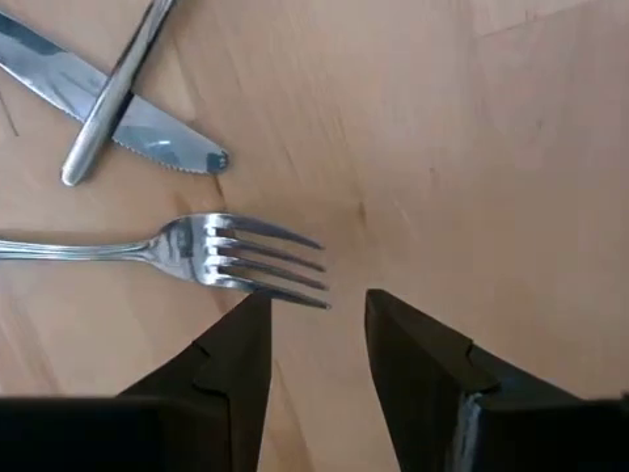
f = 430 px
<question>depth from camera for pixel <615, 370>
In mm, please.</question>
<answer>Approximately 160 millimetres</answer>
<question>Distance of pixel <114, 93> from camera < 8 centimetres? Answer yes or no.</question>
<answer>No</answer>
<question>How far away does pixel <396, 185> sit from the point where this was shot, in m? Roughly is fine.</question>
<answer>Approximately 0.15 metres</answer>
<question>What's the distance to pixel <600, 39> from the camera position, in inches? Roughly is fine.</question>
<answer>Approximately 5 inches</answer>
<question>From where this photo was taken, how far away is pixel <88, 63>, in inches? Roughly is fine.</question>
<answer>Approximately 6 inches</answer>
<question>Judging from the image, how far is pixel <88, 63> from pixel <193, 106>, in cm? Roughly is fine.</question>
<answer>Approximately 4 centimetres</answer>
